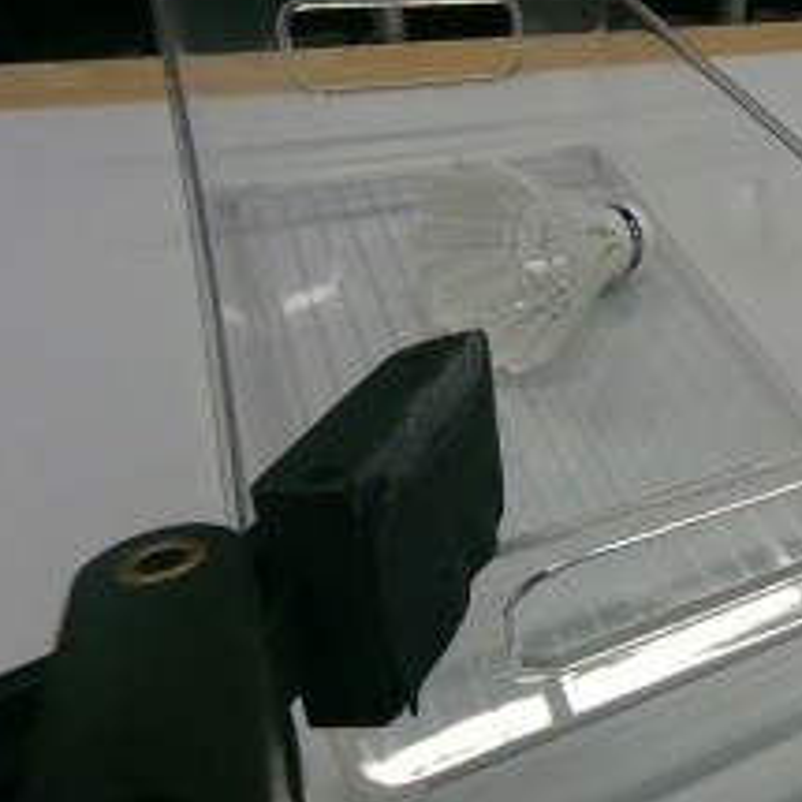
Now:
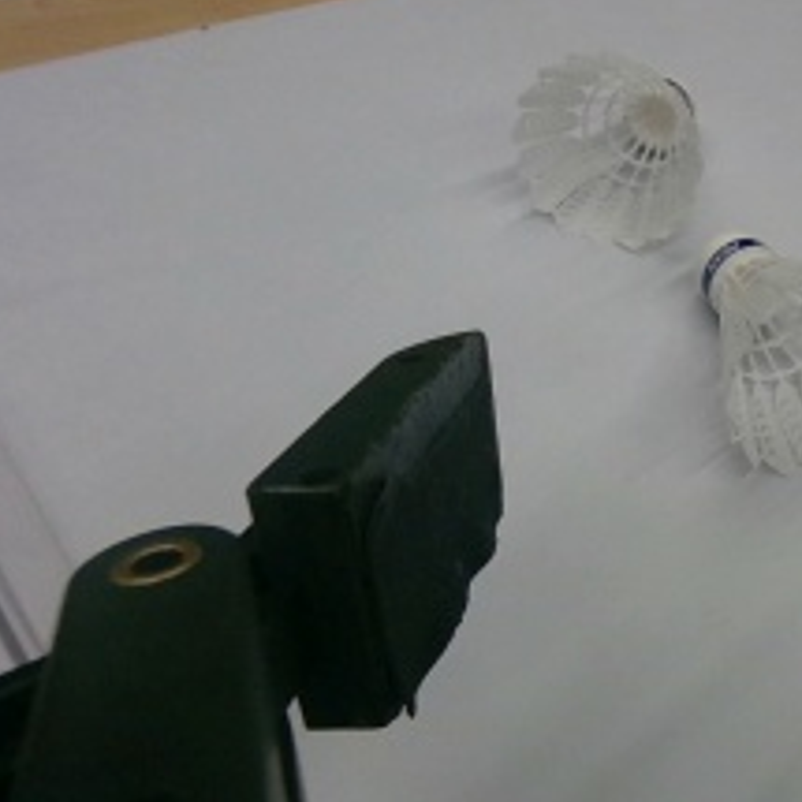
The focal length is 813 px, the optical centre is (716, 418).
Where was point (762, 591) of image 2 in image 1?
out of view
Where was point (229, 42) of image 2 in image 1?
[740, 70]
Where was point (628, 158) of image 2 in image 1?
out of view
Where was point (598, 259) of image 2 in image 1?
out of view
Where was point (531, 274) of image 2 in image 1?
out of view
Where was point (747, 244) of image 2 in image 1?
out of view
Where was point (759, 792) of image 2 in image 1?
out of view
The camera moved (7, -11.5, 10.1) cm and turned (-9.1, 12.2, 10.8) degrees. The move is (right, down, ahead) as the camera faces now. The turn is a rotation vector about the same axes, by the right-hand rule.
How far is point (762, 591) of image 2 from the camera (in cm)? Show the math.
Match in image 1: out of view, so can't triangulate
Depth by eye: about 20.8 cm
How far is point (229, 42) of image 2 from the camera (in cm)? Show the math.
Match in image 1: (740, 70)
Lens distortion: small
Without the rotation = (740, 70) rotated by (9.1, -12.2, -10.8) degrees = (473, -88)
Disparity in x = 473 - 229 = 244 px
Pixels from centre = 473 - 716 = -243 px
Depth = (focal length * move right - pixels from centre * move ahead) / disparity = (813 * 7 - (-243) * 10.1) / 244 = (5691 - (-2454.3)) / 244 = 8145.3 / 244 = 33.4 cm
